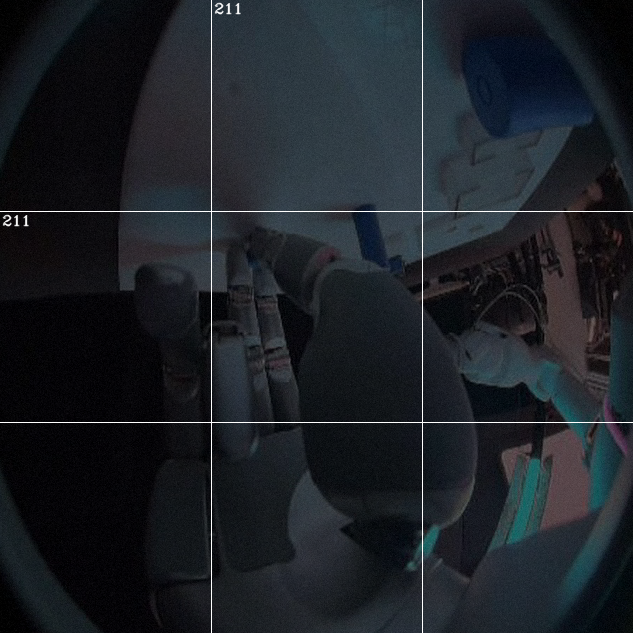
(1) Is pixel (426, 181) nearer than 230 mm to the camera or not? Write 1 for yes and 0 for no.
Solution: 1
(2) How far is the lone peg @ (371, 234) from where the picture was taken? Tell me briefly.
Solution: Roughly 109 mm.
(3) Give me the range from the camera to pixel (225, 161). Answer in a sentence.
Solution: That's 65 mm.
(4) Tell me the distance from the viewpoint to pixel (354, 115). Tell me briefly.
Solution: Close to 62 mm.
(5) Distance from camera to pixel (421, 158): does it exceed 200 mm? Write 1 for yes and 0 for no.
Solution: 0
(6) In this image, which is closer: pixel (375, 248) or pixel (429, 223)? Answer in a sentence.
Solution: I'd say pixel (375, 248).
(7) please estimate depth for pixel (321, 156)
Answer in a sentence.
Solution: That's 81 mm.
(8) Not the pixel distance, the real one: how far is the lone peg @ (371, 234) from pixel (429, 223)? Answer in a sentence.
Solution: That's roughly 114 mm.
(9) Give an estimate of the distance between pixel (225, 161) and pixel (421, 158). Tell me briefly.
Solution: About 108 mm.
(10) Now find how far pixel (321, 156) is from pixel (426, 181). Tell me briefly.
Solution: About 83 mm.
